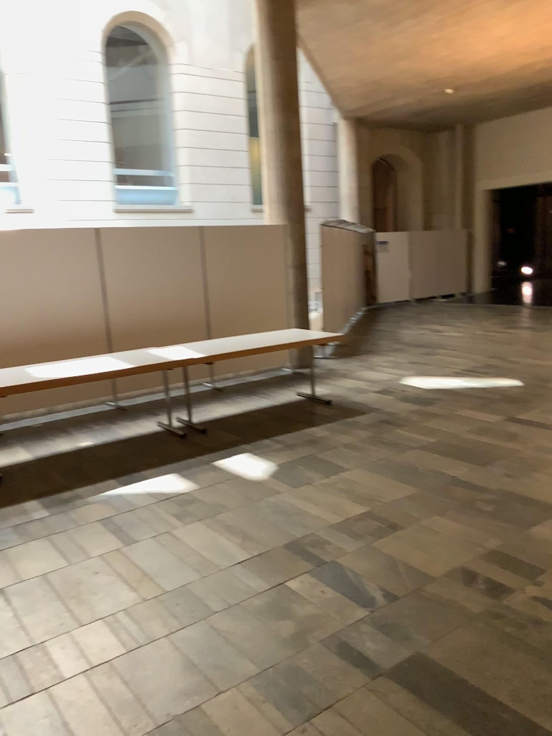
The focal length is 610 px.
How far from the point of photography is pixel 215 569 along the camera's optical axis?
10.2 feet

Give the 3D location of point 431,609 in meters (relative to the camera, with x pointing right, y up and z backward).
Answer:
(0.68, -1.08, -2.64)

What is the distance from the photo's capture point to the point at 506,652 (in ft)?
7.70

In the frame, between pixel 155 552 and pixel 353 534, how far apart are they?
1.09 meters

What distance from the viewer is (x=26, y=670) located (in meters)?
2.41

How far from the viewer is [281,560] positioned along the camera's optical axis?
3.15 metres

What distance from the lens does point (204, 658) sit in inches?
95.1

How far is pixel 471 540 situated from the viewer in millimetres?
3223

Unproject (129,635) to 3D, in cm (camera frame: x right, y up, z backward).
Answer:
(-62, -117, -259)

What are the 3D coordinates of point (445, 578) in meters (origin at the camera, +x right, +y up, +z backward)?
(0.80, -1.03, -2.88)

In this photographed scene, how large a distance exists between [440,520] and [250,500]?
47.0 inches

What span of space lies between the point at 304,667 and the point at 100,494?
2295 millimetres

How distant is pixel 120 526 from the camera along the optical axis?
12.1 ft

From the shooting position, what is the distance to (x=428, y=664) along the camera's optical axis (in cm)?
230

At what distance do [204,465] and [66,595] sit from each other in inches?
72.3

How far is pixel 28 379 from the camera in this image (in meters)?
4.63
